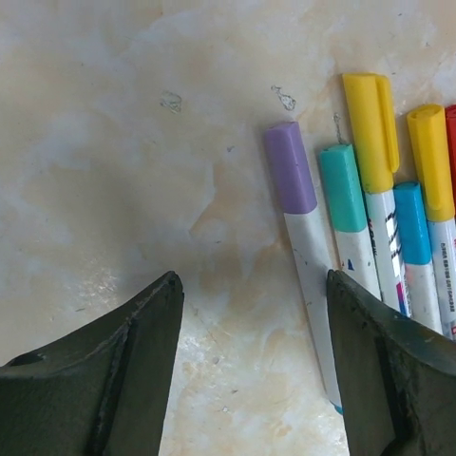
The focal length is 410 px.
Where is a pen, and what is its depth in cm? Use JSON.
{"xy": [426, 118], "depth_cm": 14.0}
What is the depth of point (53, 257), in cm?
14.5
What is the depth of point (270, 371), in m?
0.171
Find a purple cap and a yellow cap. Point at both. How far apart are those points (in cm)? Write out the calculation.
Purple cap: pixel (283, 144), depth ≈ 14.0 cm
Yellow cap: pixel (368, 87), depth ≈ 13.4 cm
Difference in the image plane ≈ 3.2 cm
Depth difference = 14.0 - 13.4 = 0.6 cm
Total distance = sqrt(difference in the image plane^2 + depth difference^2) = sqrt(3.2^2 + 0.6^2) = 3.3 cm
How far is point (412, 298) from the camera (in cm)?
16.3
